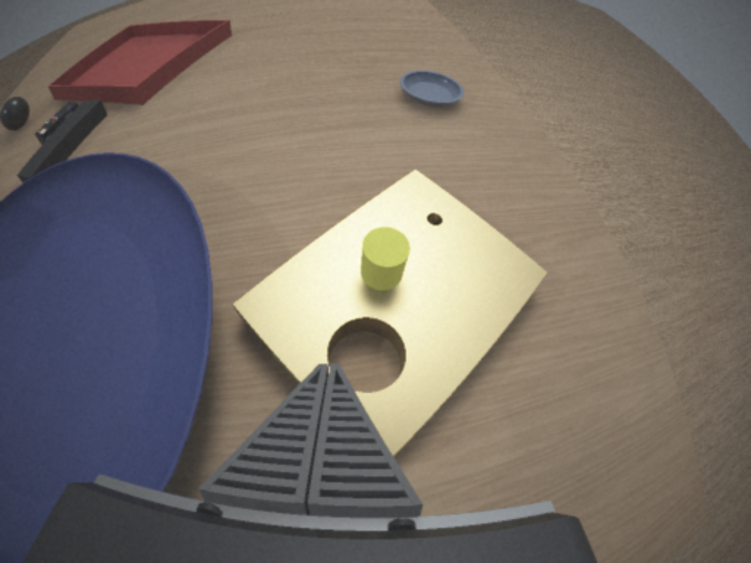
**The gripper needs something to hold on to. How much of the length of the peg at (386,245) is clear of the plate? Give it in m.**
0.022

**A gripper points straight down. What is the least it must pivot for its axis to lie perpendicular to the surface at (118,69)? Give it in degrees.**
0

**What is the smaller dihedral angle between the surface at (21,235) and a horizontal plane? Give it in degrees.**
22

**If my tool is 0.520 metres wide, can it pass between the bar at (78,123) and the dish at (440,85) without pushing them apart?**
No

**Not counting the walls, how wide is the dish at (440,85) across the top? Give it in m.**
0.051

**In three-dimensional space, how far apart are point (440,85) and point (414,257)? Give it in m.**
0.209

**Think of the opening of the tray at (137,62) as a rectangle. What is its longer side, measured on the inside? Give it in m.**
0.188

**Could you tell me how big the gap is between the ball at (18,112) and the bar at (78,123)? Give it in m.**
0.123

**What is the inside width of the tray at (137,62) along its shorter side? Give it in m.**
0.153

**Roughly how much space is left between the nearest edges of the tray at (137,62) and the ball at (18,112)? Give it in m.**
0.033

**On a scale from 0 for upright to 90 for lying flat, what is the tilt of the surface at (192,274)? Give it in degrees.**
58

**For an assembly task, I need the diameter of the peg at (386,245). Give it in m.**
0.021

